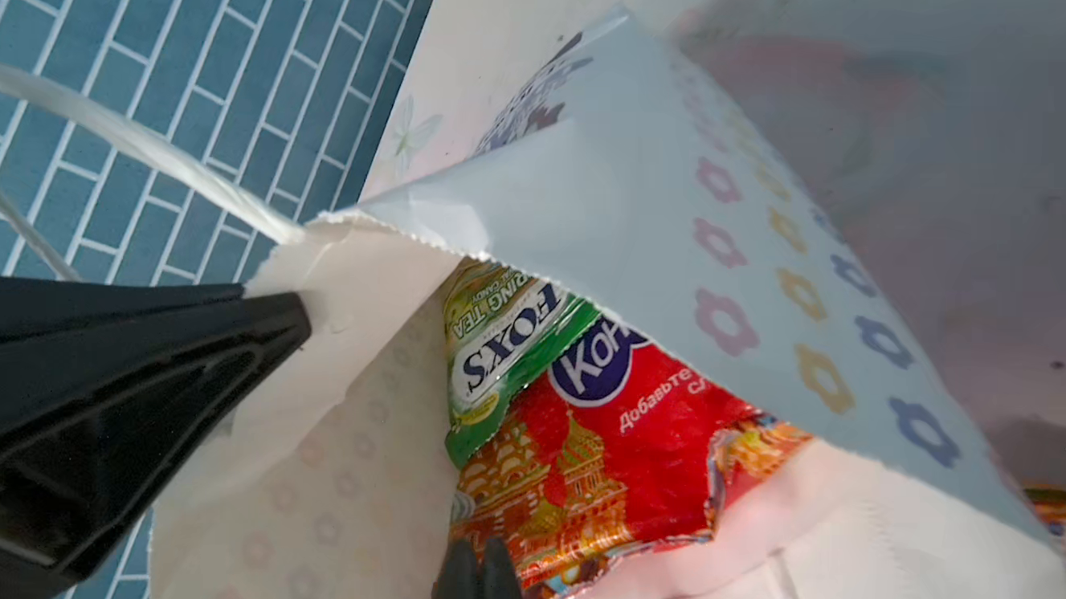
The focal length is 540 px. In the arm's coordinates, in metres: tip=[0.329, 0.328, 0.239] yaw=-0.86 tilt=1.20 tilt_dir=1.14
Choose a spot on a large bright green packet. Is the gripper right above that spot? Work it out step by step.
Large bright green packet: pixel (513, 322)
Where the gripper would land: (772, 585)
Error right in the picture ≈ -0.099 m
Error up in the picture ≈ 0.118 m
Picture right, in the arm's axes = (cos(yaw), sin(yaw)) = (cos(-0.86), sin(-0.86)) = (0.652, -0.758)
Picture up, in the arm's axes = (-sin(yaw), cos(yaw)) = (0.758, 0.652)
Move = error right × picture right + error up × picture up = -0.099 × (0.652, -0.758) + 0.118 × (0.758, 0.652) = (0.025, 0.152) m
Target = tip + move = (0.329, 0.328) + (0.025, 0.152) = (0.354, 0.480) m
Length of the move = √(0.025² + 0.152²) = 0.154 m
Lined up (within 0.02 m)? 0.154 ≥ 0.02, so no
